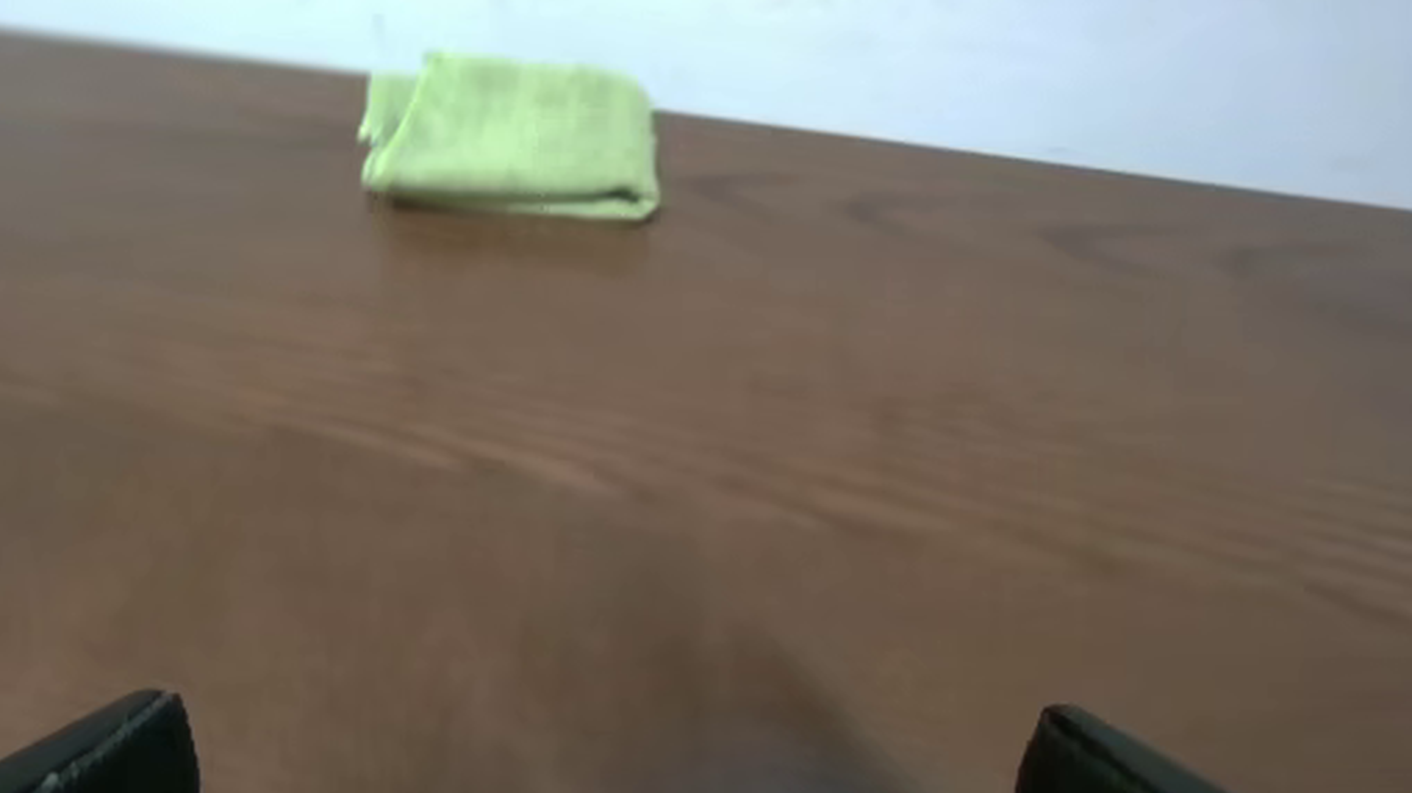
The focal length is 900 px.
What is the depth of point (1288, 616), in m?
0.30
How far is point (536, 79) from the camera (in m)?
0.51
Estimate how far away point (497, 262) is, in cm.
43.9
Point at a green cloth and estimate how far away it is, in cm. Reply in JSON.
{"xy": [497, 134], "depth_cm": 47.2}
